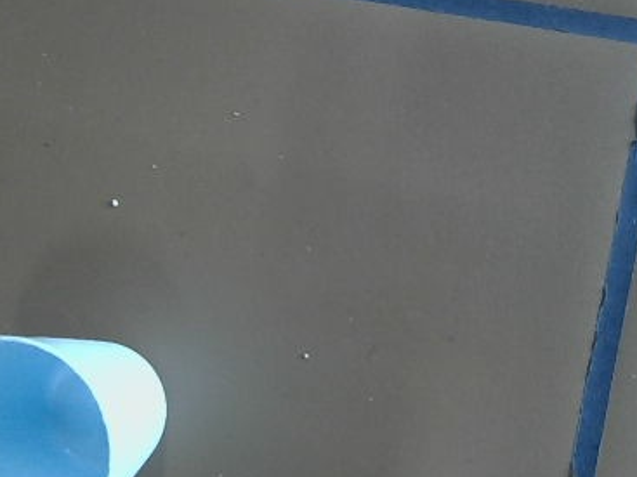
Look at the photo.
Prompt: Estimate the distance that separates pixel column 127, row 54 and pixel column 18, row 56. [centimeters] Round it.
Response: About 5 cm

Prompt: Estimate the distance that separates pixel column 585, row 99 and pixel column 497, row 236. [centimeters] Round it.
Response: About 7 cm

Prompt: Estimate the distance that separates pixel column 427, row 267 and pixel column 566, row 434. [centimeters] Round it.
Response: About 9 cm

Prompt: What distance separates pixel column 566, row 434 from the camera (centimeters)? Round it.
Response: About 32 cm

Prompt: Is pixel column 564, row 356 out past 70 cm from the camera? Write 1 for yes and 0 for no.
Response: 0

